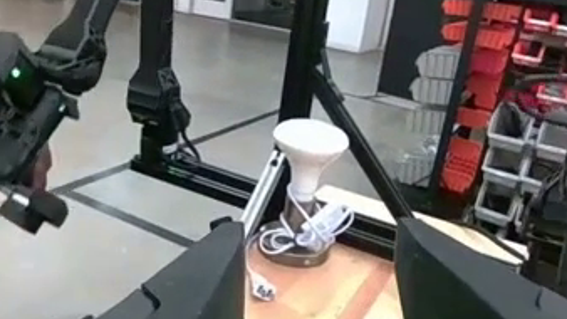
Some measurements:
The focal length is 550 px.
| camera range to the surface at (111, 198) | 2.64 meters |
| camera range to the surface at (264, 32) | 5.79 meters |
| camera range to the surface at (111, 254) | 2.18 meters |
